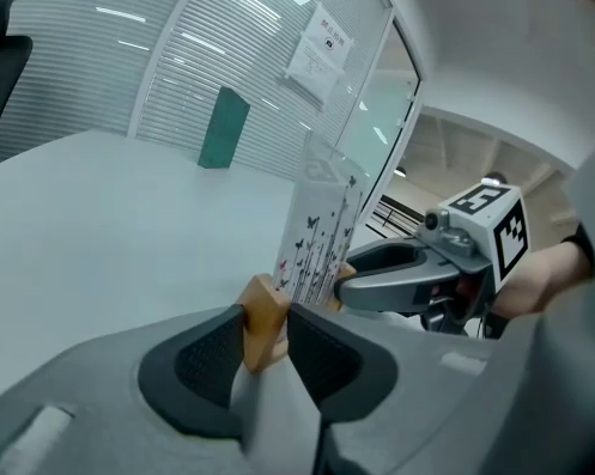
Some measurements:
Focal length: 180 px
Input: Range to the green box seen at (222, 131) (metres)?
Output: 0.478
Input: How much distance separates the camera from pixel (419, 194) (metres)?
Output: 4.956
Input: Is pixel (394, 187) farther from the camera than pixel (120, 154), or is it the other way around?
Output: pixel (394, 187)
